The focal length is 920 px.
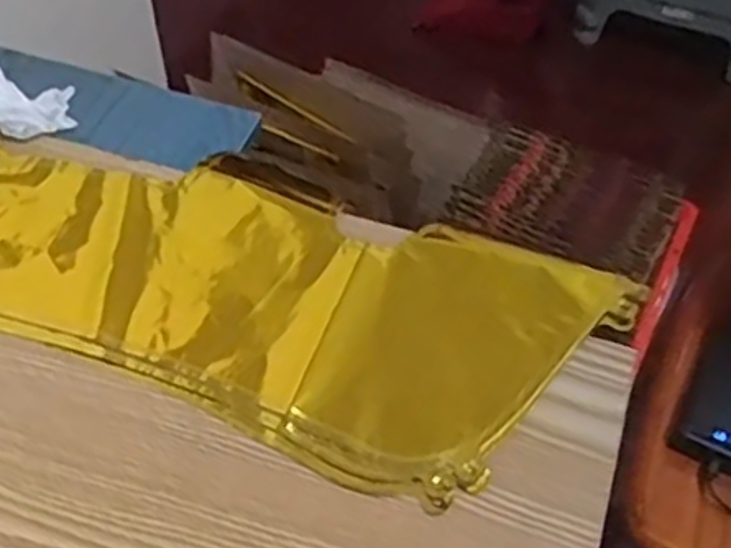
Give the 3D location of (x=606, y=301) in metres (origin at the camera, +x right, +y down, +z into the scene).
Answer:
(0.141, 0.016, 0.543)

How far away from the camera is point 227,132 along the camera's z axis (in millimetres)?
641

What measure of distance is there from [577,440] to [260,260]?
207mm

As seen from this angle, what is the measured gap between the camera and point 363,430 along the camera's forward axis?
1.581ft

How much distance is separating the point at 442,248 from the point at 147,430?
20.4cm

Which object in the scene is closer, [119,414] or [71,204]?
[119,414]

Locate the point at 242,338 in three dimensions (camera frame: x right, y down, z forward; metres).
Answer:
(-0.069, 0.036, 0.518)

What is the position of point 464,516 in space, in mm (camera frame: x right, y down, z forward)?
(49, 121, 461)

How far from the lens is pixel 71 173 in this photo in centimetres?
58.4

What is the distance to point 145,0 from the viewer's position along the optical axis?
1.587 metres

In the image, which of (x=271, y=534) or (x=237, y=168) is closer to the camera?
(x=271, y=534)

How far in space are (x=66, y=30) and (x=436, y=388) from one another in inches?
52.94

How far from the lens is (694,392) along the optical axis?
0.967 m

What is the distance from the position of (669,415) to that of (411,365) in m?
0.481

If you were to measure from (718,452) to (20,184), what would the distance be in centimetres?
64.8

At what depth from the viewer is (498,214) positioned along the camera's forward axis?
89.9cm

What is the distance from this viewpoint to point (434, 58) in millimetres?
2124

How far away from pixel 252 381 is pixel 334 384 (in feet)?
0.152

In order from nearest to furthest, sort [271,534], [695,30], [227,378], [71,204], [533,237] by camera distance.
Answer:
1. [271,534]
2. [227,378]
3. [71,204]
4. [533,237]
5. [695,30]

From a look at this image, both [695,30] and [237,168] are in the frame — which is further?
[695,30]

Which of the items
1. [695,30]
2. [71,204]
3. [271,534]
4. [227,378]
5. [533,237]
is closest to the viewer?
[271,534]

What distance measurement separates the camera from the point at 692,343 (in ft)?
3.228

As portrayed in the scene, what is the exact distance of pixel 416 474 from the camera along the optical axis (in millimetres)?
470
